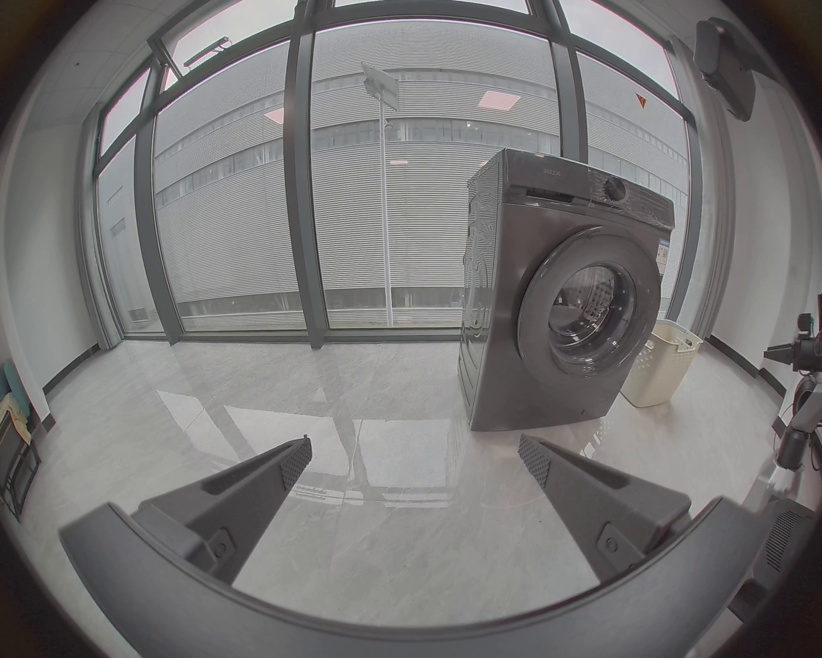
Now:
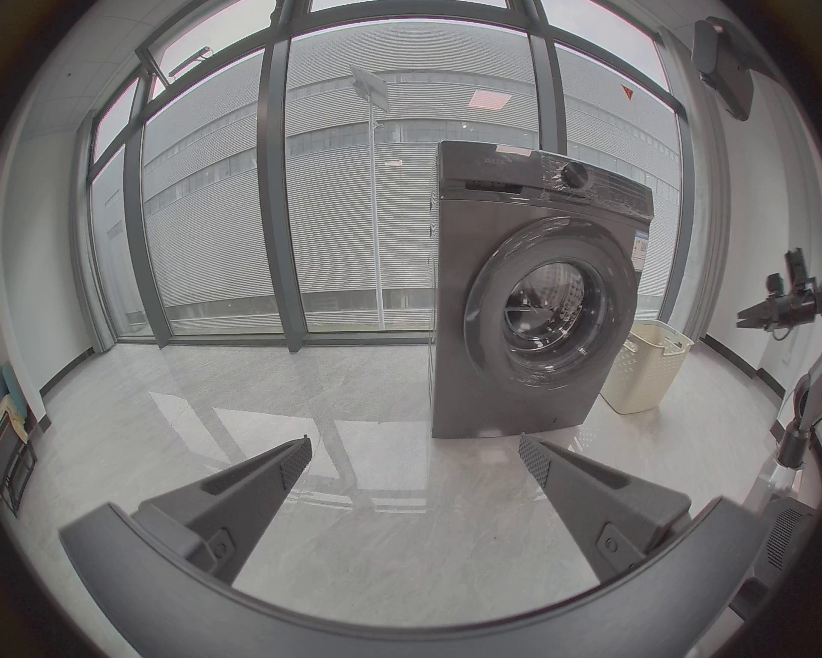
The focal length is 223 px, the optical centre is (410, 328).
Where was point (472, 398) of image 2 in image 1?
[513, 391]
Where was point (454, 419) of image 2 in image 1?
[493, 412]
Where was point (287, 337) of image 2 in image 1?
[310, 333]
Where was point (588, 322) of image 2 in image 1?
[616, 319]
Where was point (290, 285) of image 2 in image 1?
[314, 281]
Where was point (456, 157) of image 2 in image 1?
[518, 166]
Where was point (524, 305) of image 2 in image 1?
[560, 303]
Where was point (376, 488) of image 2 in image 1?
[422, 482]
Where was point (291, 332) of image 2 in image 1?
[314, 328]
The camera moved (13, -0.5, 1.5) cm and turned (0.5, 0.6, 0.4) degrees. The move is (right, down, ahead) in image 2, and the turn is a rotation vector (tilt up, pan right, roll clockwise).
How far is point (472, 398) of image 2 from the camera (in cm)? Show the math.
Same point in image 1: (513, 391)
Lens distortion: too large to triangulate
Depth ≈ 61.7 cm
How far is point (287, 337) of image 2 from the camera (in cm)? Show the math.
Same point in image 1: (310, 333)
Lens distortion: too large to triangulate
Depth ≈ 123.8 cm
